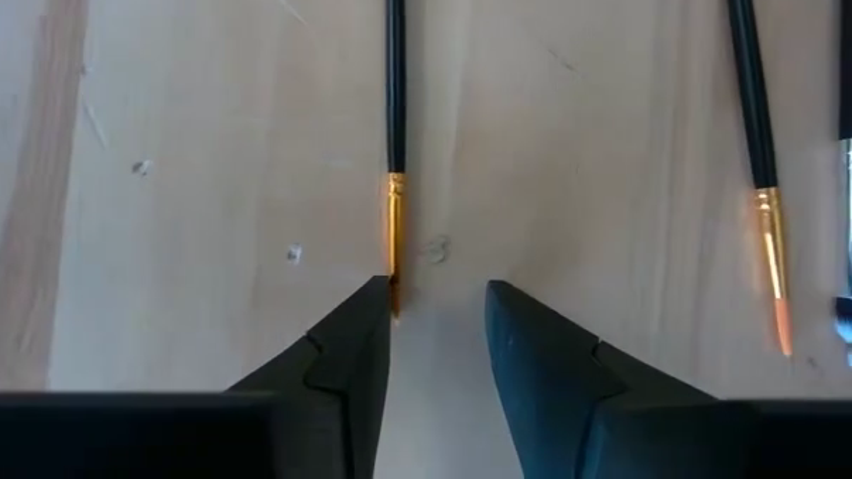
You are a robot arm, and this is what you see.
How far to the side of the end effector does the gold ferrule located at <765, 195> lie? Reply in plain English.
The horizontal offset in the image from the tool tip to the gold ferrule located at <765, 195> is 0.073 m right.
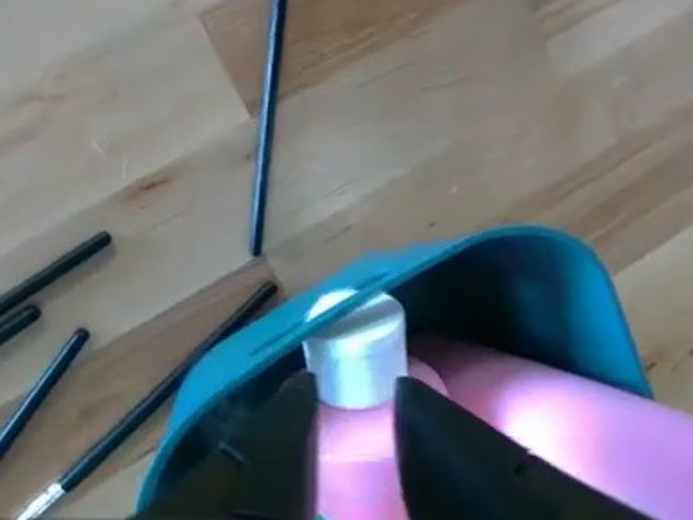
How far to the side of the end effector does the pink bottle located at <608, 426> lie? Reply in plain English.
The horizontal offset in the image from the tool tip to the pink bottle located at <608, 426> is 0.056 m right.
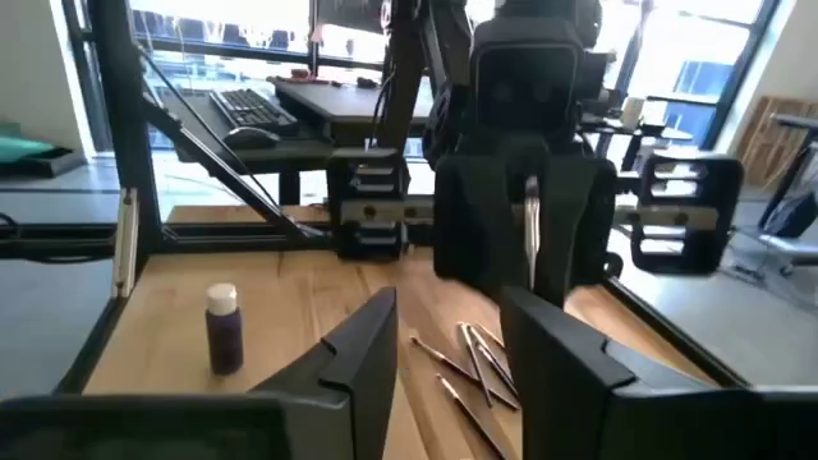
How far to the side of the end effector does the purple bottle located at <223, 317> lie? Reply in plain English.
The horizontal offset in the image from the tool tip to the purple bottle located at <223, 317> is 0.206 m left.
